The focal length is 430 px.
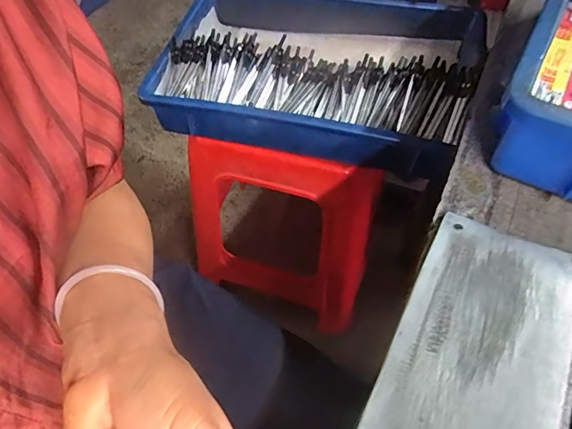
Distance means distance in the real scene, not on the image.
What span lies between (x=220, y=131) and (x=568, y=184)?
393 mm

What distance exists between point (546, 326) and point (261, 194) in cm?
90.2

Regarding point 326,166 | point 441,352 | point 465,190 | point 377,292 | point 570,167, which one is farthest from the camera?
point 377,292

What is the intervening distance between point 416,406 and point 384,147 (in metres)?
0.33

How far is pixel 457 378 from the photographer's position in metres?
0.25

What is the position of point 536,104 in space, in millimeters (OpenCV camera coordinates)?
(156, -69, 282)

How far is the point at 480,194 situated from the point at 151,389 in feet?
0.90

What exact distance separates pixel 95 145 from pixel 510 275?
283 mm

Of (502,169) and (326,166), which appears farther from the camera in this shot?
(326,166)

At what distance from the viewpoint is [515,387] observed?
252 mm

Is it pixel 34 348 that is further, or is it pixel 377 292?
pixel 377 292

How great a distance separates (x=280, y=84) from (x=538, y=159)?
335mm

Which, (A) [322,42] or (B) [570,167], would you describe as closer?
(B) [570,167]

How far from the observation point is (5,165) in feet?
0.71

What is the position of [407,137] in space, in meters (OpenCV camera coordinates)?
(0.137, -0.087, 0.499)

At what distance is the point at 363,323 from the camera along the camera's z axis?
1095 millimetres

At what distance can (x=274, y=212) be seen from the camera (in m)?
1.14

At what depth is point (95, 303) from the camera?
23.7cm

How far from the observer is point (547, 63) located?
40.4cm

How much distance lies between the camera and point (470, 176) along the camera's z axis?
343 mm

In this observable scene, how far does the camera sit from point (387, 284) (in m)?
1.07

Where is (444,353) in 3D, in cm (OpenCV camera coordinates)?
(9.4, 8.2, 26.1)

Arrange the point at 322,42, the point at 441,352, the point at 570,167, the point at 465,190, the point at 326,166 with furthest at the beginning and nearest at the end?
the point at 322,42 > the point at 326,166 > the point at 465,190 > the point at 570,167 > the point at 441,352
